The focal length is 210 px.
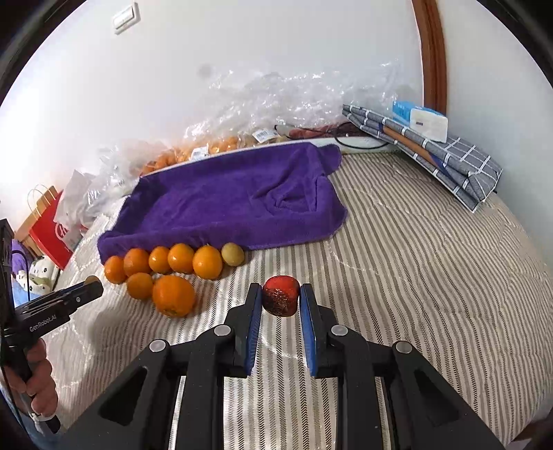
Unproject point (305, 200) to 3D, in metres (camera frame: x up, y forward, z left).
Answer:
(0.045, 0.271, -0.032)

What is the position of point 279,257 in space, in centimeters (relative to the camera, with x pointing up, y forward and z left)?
(-2.3, 22.5, 0.1)

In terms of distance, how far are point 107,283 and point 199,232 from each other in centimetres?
18.9

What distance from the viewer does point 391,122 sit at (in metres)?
0.286

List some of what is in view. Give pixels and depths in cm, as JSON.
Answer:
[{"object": "squat red fruit", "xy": [281, 299], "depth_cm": 10.6}, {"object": "striped quilted bed", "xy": [432, 260], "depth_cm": 18.4}]

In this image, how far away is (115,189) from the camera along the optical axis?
1.174 feet

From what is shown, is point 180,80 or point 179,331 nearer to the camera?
point 179,331

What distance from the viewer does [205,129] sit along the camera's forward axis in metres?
0.466

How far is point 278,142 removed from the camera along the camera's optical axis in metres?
0.382

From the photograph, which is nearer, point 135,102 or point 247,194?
point 247,194

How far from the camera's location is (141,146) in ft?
1.326

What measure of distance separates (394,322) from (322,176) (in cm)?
18.5

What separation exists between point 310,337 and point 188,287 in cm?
14.8

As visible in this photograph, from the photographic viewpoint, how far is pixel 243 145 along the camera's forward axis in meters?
0.419

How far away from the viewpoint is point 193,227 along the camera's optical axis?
22.6 cm

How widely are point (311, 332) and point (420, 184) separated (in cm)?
31.2

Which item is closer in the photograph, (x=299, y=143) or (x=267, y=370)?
(x=267, y=370)

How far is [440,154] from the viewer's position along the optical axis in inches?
9.01
